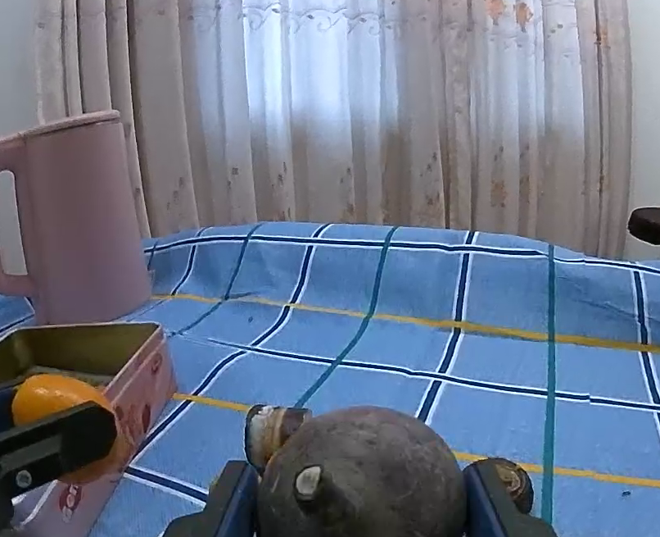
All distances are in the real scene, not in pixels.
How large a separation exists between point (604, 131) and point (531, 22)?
0.690 metres

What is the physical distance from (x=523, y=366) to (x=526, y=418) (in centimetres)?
6.6

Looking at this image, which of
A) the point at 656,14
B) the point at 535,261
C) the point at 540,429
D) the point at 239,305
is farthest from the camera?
the point at 656,14

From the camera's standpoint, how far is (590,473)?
0.221 meters

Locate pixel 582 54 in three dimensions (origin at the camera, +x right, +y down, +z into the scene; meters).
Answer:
(1.050, -0.957, 1.827)

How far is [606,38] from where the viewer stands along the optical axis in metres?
1.906

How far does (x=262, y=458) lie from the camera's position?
23.7 cm

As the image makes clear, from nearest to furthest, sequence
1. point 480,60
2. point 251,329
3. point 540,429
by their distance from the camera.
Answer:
1. point 540,429
2. point 251,329
3. point 480,60

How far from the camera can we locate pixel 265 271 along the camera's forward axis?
0.502 meters

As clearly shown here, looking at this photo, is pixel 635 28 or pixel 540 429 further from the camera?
pixel 635 28

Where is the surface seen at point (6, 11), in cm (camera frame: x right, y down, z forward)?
(-72.1, -60.5, 85.1)

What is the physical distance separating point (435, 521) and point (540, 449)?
188 mm

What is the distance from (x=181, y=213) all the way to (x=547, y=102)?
1.511m

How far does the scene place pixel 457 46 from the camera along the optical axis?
1.453 metres

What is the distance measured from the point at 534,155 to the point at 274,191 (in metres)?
1.068

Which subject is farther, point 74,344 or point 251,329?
point 251,329

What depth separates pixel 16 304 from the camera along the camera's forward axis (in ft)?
1.681

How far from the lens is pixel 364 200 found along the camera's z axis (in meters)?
1.428

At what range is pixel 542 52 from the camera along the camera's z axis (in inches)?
68.56

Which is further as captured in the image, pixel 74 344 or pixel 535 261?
pixel 535 261

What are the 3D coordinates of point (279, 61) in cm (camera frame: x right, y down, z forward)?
(-13.1, -53.0, 120.7)

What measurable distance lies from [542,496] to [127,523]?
0.207m

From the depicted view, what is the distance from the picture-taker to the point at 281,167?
1.282 meters
